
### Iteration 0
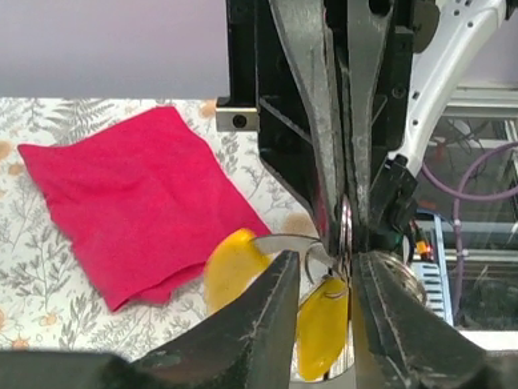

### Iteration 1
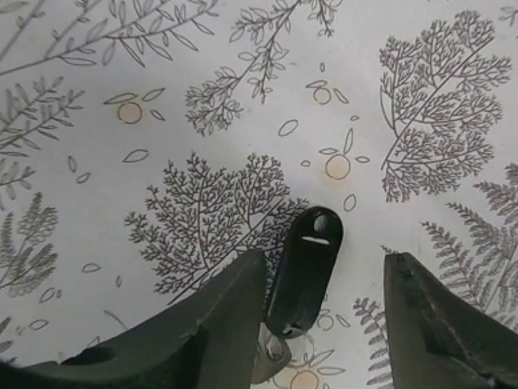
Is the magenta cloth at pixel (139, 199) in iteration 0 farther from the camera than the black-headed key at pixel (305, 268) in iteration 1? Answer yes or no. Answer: Yes.
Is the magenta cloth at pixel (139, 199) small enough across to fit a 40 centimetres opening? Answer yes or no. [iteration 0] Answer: Yes.
